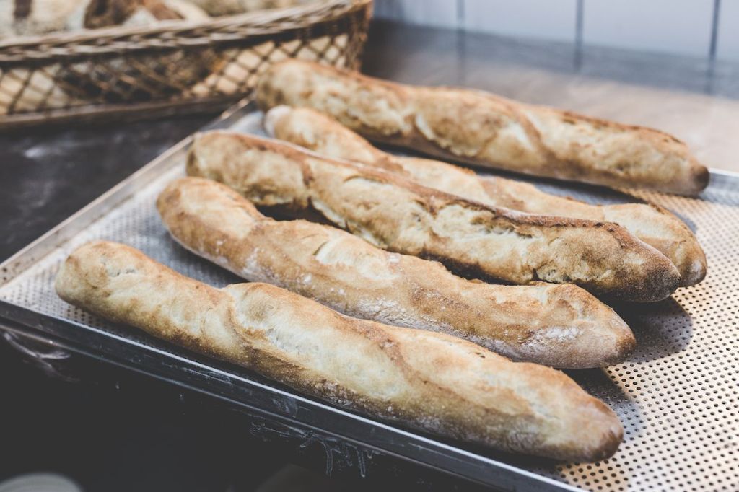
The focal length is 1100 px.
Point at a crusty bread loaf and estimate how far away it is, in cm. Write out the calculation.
Location: (348, 357)
Opposite edges: (60, 268), (619, 441)
Size in pixels = sqrt((619 - 60)**2 + (441 - 268)**2) = 585 px
Actual size ~ 42.0 cm
Depth = focal length * actual size / size in pixels = 1100 * 42.0 / 585 = 79.0 cm
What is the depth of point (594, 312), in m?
0.80
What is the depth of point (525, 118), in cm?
104.1
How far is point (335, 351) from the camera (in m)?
0.80
